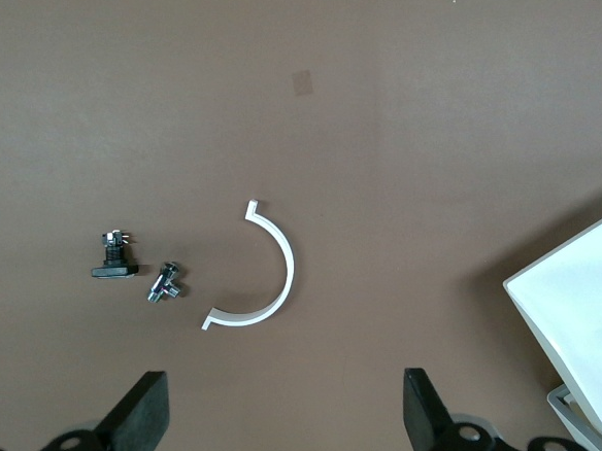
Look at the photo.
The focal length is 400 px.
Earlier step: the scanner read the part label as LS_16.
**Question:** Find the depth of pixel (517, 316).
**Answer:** 55.6 centimeters

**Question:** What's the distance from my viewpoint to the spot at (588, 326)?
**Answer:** 52.9 centimeters

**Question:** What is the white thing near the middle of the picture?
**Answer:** It is a thin, curved piece shaped like an open arc or a letter C.

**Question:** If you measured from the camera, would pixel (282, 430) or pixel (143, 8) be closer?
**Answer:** pixel (143, 8)

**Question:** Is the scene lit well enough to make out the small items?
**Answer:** Yes, the light is fairly even and the small items are clear, with soft shadows beside them.

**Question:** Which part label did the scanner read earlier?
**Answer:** The scanner read the part label as LS_16.

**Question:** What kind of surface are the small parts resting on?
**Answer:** A plain brownish-grey flat surface

